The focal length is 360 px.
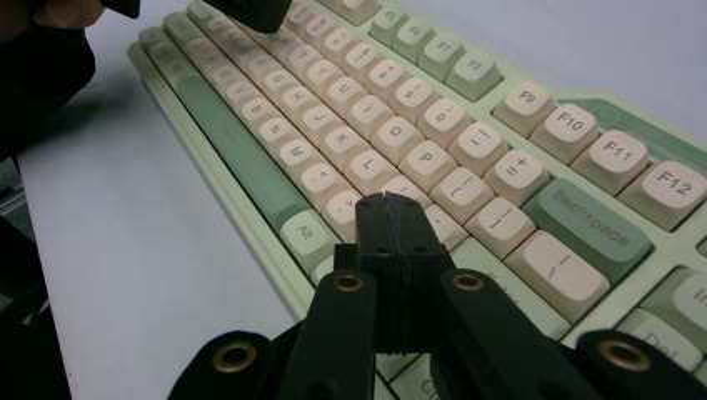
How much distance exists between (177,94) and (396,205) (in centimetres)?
16.3

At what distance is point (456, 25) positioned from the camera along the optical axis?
0.232 meters

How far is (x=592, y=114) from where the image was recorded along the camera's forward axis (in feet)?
0.470

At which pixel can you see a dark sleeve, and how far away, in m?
[37,75], 0.216 m

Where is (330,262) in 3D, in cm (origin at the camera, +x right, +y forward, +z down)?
(-0.8, 13.2, 2.2)

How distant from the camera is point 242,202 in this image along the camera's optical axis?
16.0 cm

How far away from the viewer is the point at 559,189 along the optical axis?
12.4 centimetres

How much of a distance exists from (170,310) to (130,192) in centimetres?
8.1

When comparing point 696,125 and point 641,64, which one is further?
point 641,64

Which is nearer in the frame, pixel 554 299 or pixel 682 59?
pixel 554 299

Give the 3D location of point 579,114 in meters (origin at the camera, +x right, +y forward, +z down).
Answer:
(0.085, 0.134, -0.032)

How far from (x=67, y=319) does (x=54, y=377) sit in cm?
11.8

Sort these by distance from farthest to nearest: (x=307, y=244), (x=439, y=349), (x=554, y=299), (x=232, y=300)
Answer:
(x=232, y=300) > (x=307, y=244) > (x=554, y=299) > (x=439, y=349)

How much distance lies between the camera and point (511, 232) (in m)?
0.123

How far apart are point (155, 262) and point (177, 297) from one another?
0.081 ft

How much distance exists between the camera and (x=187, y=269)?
0.173 metres

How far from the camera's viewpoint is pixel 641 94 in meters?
0.181

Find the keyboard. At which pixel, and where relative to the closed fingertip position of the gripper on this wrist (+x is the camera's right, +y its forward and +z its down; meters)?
(392, 125), offset (0.009, 0.044, -0.041)

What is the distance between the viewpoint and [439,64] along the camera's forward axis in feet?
0.542
